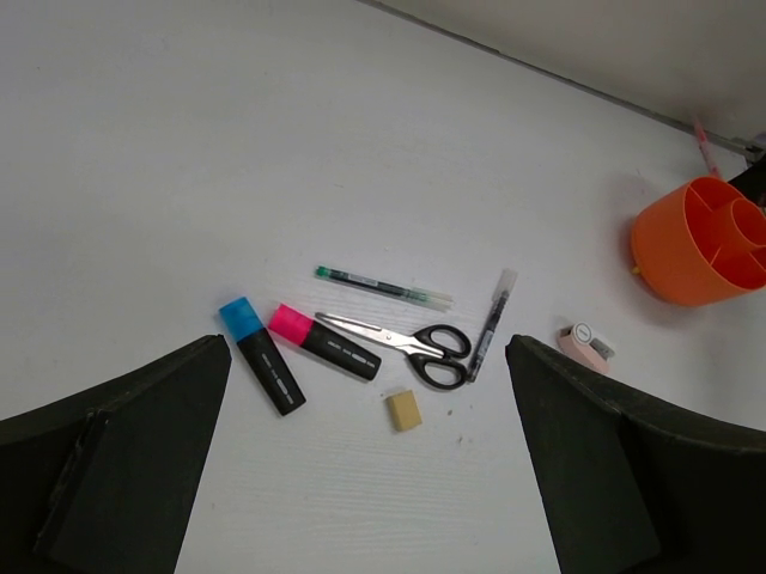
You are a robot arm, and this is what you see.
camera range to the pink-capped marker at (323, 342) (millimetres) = 407
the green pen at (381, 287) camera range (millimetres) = 455
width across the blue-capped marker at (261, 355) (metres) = 0.026
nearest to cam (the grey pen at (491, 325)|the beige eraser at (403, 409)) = beige eraser
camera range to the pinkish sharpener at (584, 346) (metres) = 0.500
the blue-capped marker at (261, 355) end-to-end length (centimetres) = 10.3
